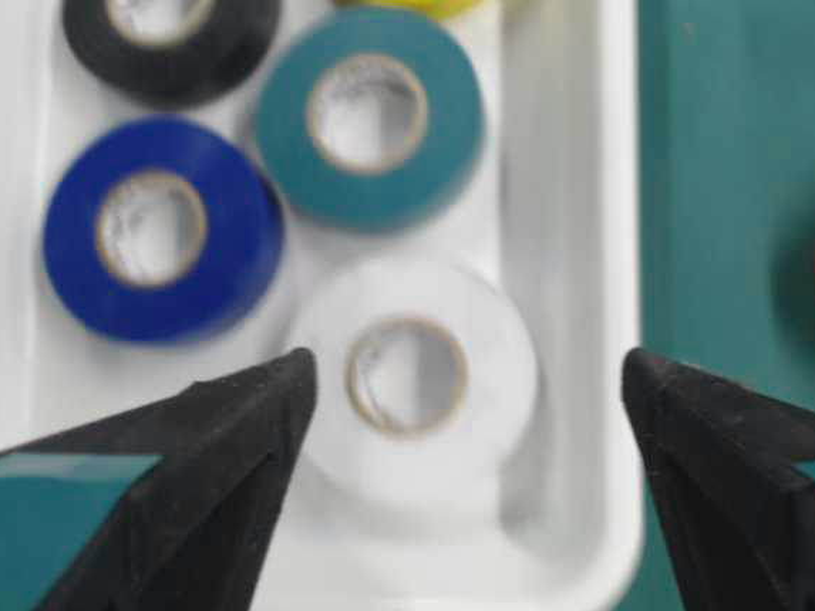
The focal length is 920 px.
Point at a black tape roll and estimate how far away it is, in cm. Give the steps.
Location: (182, 71)
Edge pixels: (76, 53), (265, 53)
Size in pixels = 265 - 76 = 189 px
True size: about 6.3 cm
Distance from the camera = focal length * true size / size in pixels = 920 * 6.3 / 189 = 30.7 cm
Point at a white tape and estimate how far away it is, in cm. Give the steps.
Location: (390, 465)
Edge pixels: (401, 258), (430, 500)
Size in pixels = sqrt((430 - 401)^2 + (500 - 258)^2) = 244 px
True size: about 7.3 cm
Distance from the camera = focal length * true size / size in pixels = 920 * 7.3 / 244 = 27.5 cm
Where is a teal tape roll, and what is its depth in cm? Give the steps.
Location: (361, 49)
Edge pixels: (273, 178), (468, 61)
Size in pixels = sqrt((468 - 273)^2 + (178 - 61)^2) = 227 px
True size: about 7.0 cm
Distance from the camera = focal length * true size / size in pixels = 920 * 7.0 / 227 = 28.4 cm
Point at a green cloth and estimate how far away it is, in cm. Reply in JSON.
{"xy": [53, 498], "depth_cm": 9.5}
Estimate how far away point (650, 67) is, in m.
0.295
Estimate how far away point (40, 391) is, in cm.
31.0
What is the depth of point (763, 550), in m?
0.104
